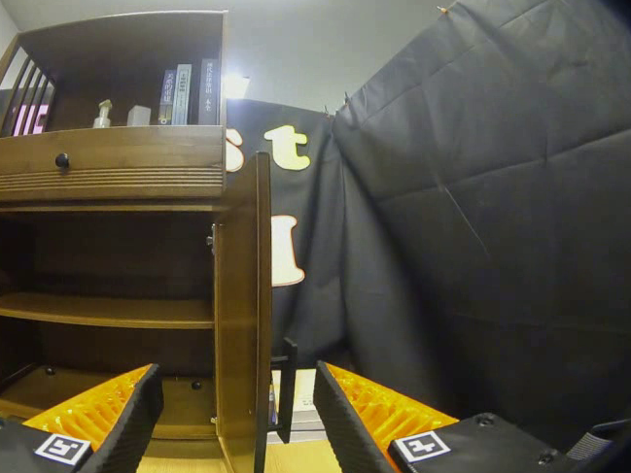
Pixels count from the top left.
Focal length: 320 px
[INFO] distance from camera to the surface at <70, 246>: 25 inches
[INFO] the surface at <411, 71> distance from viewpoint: 35 inches
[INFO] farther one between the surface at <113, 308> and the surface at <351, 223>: The surface at <351, 223>
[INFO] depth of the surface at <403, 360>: 37 inches
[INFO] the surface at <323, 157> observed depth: 58 inches
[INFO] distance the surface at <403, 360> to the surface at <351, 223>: 25 inches
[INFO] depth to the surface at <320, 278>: 51 inches
